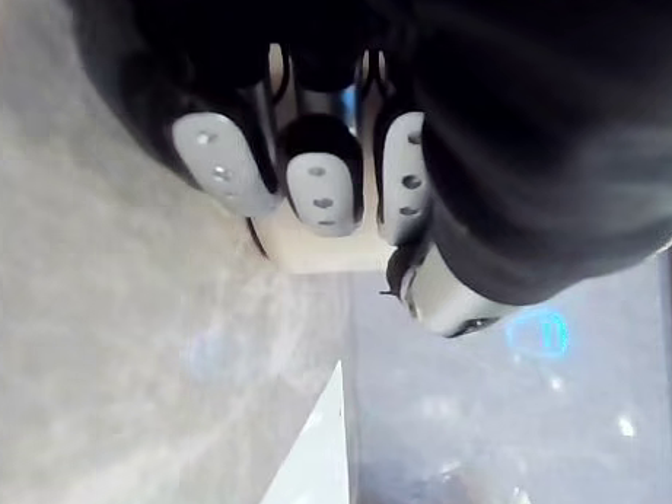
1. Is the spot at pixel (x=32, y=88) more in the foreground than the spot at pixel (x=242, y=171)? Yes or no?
yes
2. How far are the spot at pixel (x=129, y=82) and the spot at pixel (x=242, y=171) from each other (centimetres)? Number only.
2.5
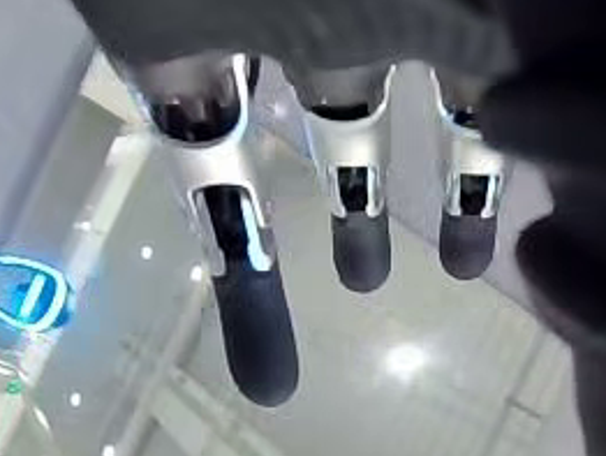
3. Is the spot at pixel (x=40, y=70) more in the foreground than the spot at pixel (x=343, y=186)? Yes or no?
no
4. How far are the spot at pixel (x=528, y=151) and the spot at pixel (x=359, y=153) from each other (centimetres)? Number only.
8.3
